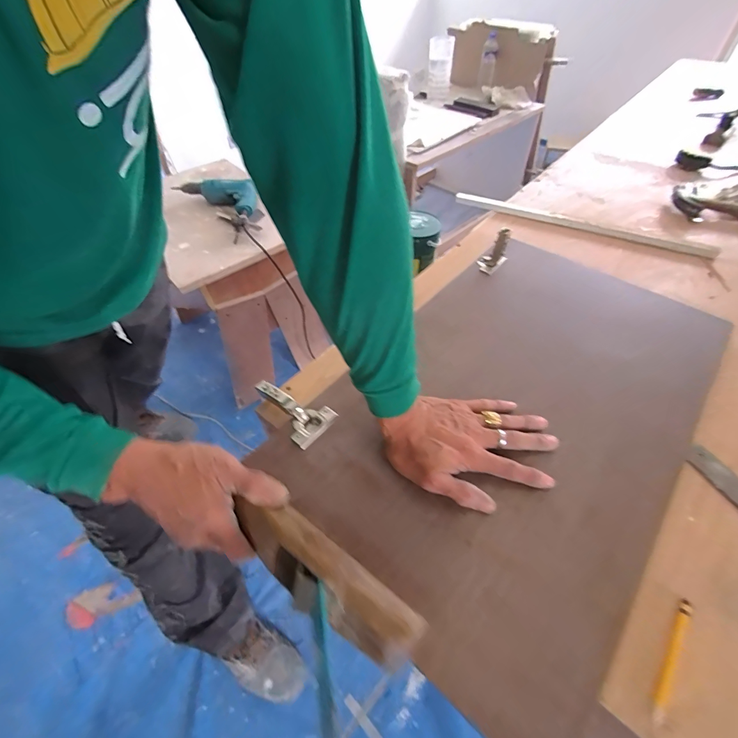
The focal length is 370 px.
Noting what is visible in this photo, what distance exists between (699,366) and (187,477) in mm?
725

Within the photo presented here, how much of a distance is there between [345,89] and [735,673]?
563mm

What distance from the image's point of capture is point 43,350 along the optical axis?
46.1cm

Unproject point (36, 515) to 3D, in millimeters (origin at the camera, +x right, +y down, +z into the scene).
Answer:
(-966, 425, 1073)

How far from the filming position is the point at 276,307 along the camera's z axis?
1.082 m

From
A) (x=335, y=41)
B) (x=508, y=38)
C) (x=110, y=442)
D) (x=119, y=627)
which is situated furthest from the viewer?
(x=508, y=38)

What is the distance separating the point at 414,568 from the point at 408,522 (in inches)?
1.71

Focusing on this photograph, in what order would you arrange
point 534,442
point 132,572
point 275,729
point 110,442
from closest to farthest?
point 110,442
point 534,442
point 132,572
point 275,729

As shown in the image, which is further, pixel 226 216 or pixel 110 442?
pixel 226 216

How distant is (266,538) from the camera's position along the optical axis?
352mm

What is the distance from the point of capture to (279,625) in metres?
0.859

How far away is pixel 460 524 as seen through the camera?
386 millimetres

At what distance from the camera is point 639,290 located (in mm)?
630

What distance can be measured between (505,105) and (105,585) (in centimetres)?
219.9

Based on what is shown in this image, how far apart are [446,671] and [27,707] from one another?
105.8cm

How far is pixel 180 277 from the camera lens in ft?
2.887

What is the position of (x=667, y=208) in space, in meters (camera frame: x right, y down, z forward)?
(0.668, -0.359, 0.824)

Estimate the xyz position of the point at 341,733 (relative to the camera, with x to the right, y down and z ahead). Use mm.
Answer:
(-56, 739, 748)

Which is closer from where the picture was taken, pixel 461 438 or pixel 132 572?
pixel 461 438

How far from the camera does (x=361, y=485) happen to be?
1.341 feet

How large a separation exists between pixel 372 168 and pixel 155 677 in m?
1.111

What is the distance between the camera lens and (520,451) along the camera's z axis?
1.398 feet

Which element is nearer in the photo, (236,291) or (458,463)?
(458,463)
